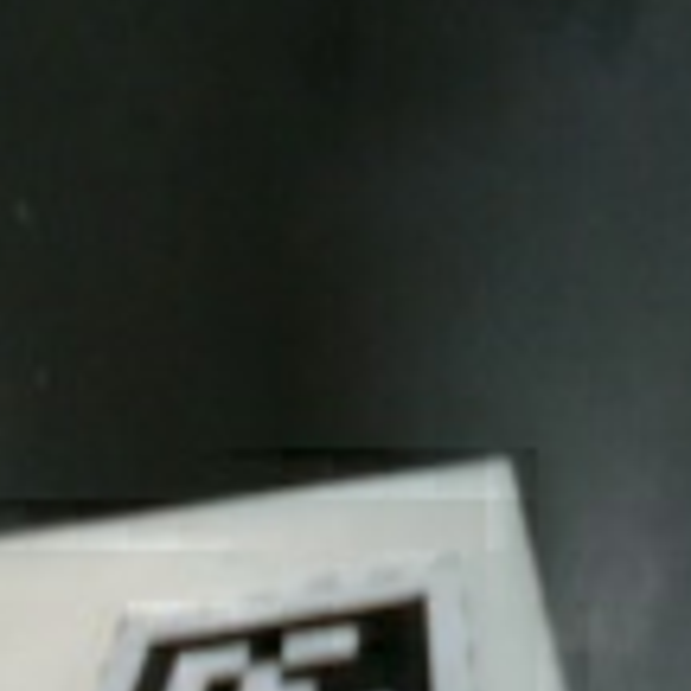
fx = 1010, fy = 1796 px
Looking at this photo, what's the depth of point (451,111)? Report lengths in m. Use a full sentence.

The z-distance from the camera to point (451,111) is 0.13m.

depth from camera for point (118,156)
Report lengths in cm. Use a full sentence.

Measured from the camera, point (118,156) is 13cm away.

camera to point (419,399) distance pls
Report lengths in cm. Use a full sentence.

From the viewpoint of this photo, point (419,399) is 13cm away.

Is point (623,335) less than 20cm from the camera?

Yes.

